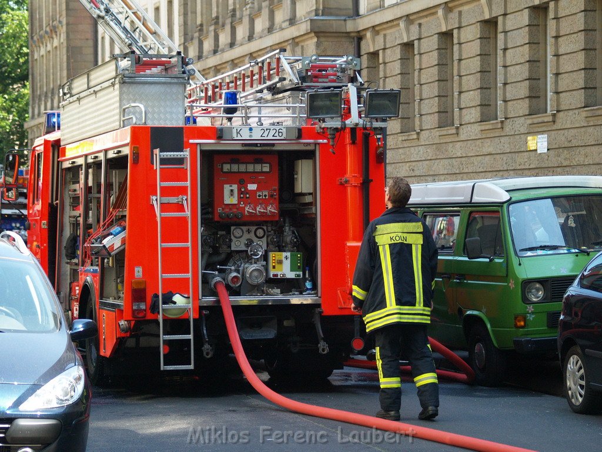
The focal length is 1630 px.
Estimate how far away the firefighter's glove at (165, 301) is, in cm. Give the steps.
Opposite edges: (150, 302), (176, 302)
Physical size ≈ 22.0 cm
Size in pixels = 176 − 150 = 26 px
Depth = focal length × physical size ÷ size in pixels = 1630 × 22.0 ÷ 26 = 1379.2 cm
